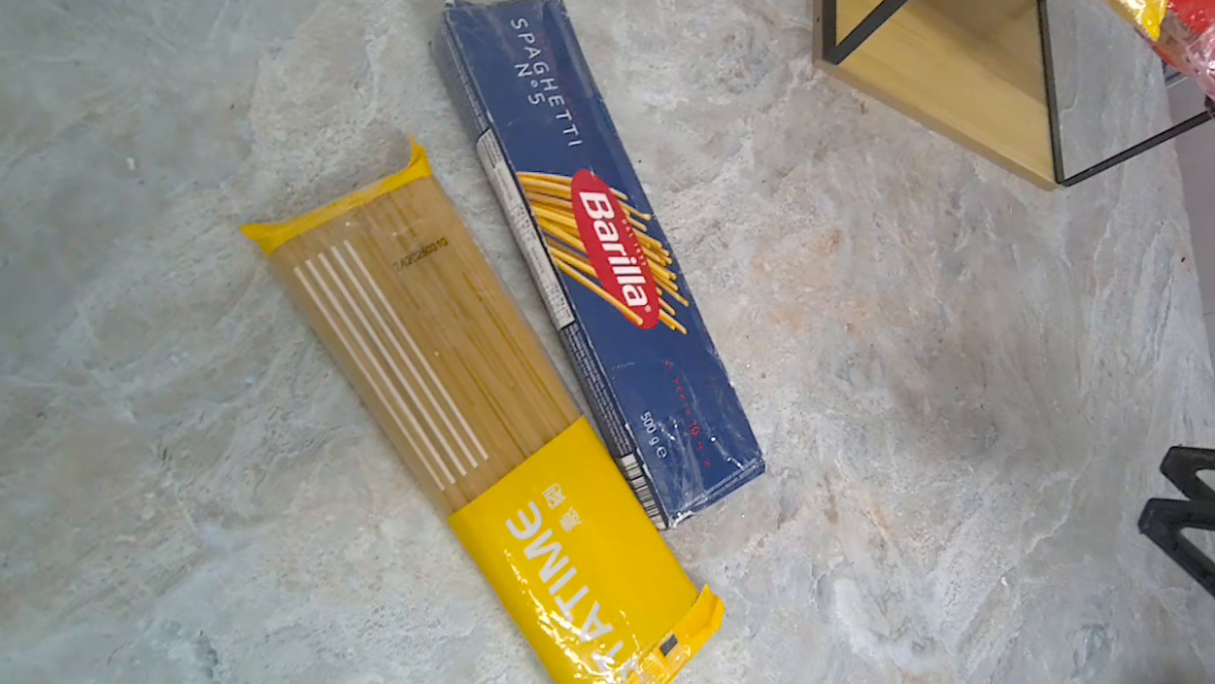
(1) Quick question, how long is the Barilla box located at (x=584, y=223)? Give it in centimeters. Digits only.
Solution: 26.4
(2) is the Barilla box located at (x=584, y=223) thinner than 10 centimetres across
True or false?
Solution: True
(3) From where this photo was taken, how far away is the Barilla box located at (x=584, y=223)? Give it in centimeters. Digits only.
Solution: 33.2
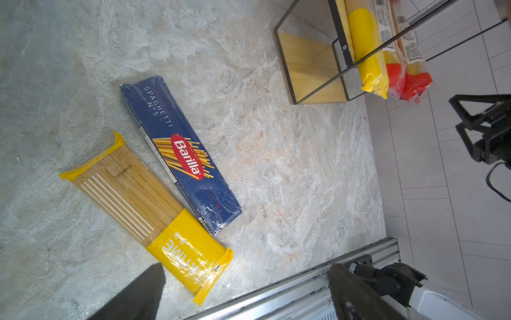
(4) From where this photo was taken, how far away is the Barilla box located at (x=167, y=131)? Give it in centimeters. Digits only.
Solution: 29.6
